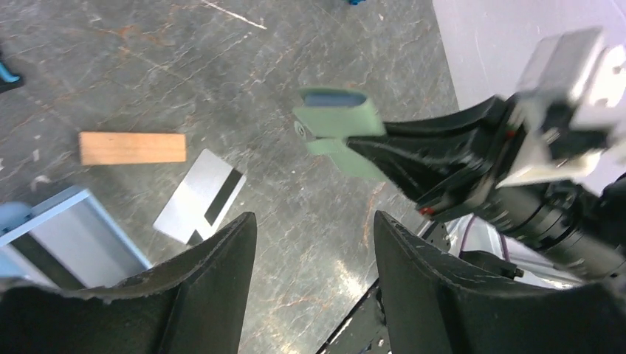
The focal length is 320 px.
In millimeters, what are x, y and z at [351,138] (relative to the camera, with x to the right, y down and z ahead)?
(29, -34, 274)

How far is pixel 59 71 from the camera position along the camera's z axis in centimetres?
23.2

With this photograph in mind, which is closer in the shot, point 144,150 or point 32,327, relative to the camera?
point 32,327

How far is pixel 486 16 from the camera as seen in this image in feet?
1.713

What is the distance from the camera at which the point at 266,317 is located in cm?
35.6

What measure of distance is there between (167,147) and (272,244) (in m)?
0.153

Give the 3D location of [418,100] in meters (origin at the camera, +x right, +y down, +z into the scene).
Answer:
(0.164, -0.127, 0.522)

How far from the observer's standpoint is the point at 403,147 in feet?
0.784

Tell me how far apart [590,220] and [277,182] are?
0.882 feet

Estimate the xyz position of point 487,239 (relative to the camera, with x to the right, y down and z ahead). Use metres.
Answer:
(0.369, 0.134, 0.691)

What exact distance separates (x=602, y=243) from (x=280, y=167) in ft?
0.909

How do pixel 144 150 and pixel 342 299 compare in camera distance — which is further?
pixel 342 299

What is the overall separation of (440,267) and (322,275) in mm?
339

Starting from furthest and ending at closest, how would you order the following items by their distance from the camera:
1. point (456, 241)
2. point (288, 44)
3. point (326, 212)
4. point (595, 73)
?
point (456, 241) → point (326, 212) → point (288, 44) → point (595, 73)

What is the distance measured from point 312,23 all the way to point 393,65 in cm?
15.5

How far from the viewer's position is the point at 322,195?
399mm

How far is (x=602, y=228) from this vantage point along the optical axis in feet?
0.642

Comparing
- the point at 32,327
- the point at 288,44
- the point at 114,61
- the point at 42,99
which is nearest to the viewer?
the point at 32,327

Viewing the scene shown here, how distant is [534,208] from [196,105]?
0.283m

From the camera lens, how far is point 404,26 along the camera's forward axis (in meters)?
0.491

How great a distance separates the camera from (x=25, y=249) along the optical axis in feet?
0.733

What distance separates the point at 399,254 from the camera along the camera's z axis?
10.3 cm

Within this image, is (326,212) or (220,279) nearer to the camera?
(220,279)
